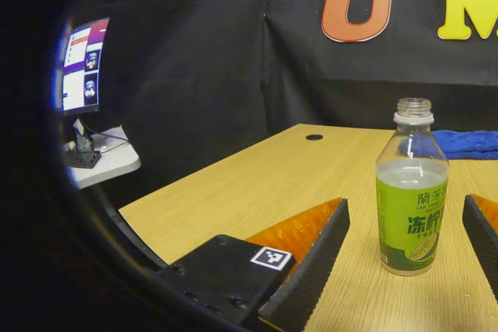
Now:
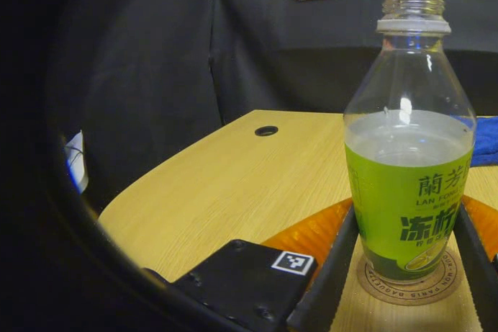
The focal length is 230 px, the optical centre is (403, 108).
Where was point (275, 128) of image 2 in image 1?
[321, 136]
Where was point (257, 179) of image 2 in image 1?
[318, 163]
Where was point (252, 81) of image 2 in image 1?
[296, 101]
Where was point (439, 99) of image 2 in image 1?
moved
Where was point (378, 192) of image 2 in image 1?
moved
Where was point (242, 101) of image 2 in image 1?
[287, 117]
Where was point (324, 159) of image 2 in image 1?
[360, 153]
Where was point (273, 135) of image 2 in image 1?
[321, 140]
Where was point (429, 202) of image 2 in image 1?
moved
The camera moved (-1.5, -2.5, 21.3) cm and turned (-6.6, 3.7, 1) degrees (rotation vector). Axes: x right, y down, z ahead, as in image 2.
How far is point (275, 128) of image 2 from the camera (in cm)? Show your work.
Match in image 1: (321, 136)
Lens distortion: too large to triangulate
Depth ≈ 44.4 cm
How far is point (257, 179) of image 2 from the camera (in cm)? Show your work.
Match in image 1: (318, 163)
Lens distortion: too large to triangulate
Depth ≈ 25.7 cm
